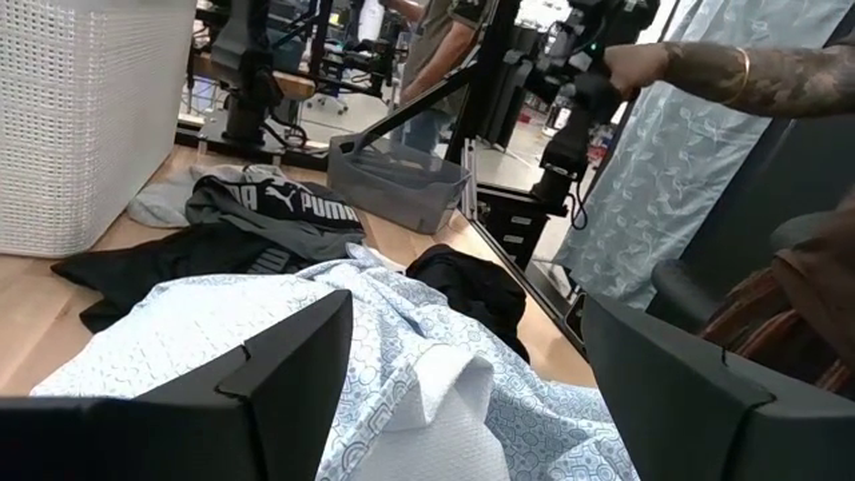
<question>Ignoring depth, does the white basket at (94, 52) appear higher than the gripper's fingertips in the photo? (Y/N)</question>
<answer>Y</answer>
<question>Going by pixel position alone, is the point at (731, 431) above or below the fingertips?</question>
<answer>below</answer>
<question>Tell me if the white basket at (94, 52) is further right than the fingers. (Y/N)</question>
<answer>N</answer>
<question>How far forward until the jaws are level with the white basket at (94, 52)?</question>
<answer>243 millimetres</answer>
